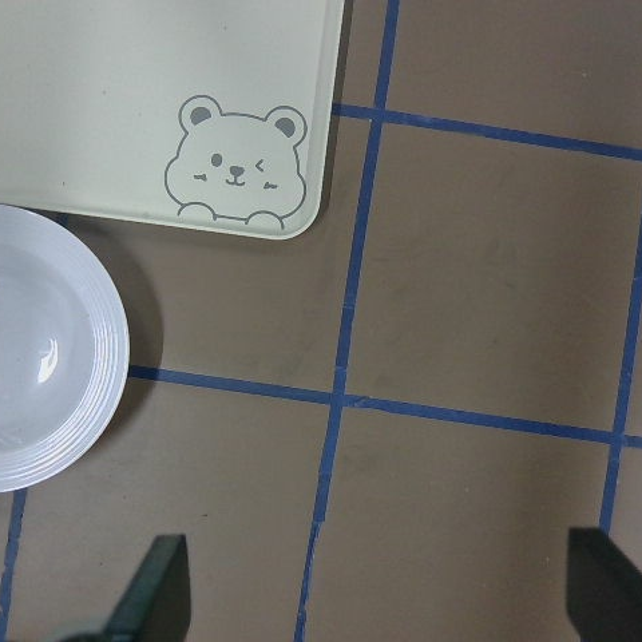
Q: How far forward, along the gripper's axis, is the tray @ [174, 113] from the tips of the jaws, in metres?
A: 0.371 metres
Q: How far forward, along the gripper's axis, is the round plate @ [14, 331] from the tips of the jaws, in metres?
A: 0.346 metres
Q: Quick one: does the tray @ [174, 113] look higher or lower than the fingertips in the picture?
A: Higher
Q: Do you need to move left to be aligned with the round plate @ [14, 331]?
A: Yep
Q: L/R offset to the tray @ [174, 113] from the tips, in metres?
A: Left by 0.138 metres
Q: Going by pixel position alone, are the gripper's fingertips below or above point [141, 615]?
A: Above
